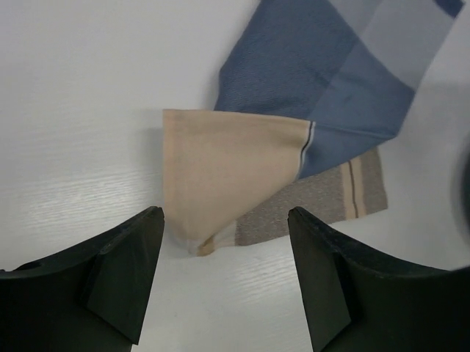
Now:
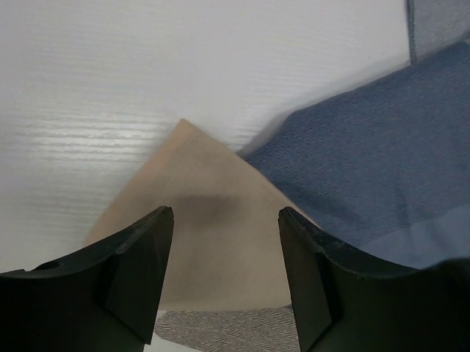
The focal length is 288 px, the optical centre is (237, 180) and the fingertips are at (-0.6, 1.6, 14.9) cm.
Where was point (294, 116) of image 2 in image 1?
[222, 70]
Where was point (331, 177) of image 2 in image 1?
[266, 86]
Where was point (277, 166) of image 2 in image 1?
[233, 100]
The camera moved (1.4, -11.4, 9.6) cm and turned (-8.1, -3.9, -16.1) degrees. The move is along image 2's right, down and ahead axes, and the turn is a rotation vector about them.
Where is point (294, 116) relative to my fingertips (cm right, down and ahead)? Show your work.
In image 1: (222, 70)
Lens distortion: small
Corrected for the turn = (222, 70) rotated by (8.1, 3.9, 16.1) degrees = (280, 23)
Parallax in y = 23 - 116 = -93 px
Pixels from centre = 23 - 180 = -157 px
Depth = (focal length · move down - pixels from centre · move ahead) / parallax = (288 · (-11.4) - (-157) · 9.6) / (-93) = (-3283.2 - (-1507.2)) / (-93) = -1776 / (-93) = 19.1 cm
Right of the camera = (x - centre x) · depth / focal length = (294 - 237) · 19.1 / 288 = 3.8 cm
Down from the camera = (y - centre y) · depth / focal length = (116 - 180) · 19.1 / 288 = -4.2 cm
From the fingertips = (right, down, depth) - fingertips = (3.8, -4.2, 19.1) - (-0.6, 1.6, 14.9) = (4.4, -5.8, 4.2) cm
Between the fingers? no
